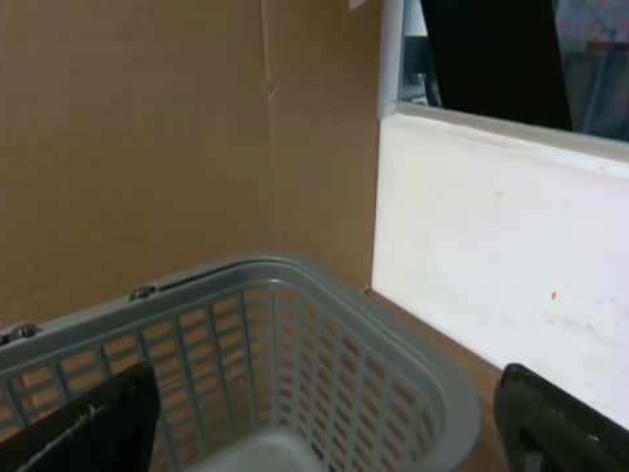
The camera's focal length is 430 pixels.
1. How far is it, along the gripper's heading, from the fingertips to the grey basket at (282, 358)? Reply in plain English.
The forward offset of the grey basket from the gripper's fingertips along the gripper's axis is 12.4 inches.
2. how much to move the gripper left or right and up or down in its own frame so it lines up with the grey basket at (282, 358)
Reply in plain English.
Aligning the claw with the grey basket at (282, 358) in the gripper's own frame takes 1.9 inches left and 10.8 inches down.
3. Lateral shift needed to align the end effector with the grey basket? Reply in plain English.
The left/right gap between the gripper fingers and the grey basket measures 1.9 inches left.
